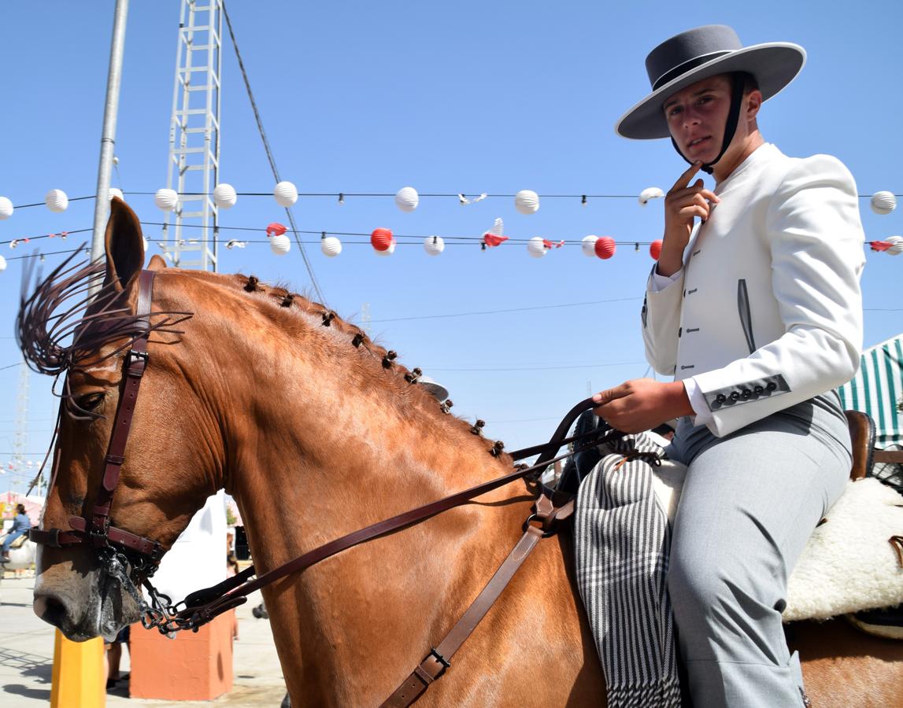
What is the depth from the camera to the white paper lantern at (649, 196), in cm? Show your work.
Edges: (638, 202), (663, 190)
Real size across the line of sight ≈ 39.3 cm
Apparent size = √((663 - 638)² + (202 - 190)²) = 28 px
Focal length ≈ 700 px
Depth = focal length · real size / apparent size = 700 · 39.3 / 28 = 982.5 cm
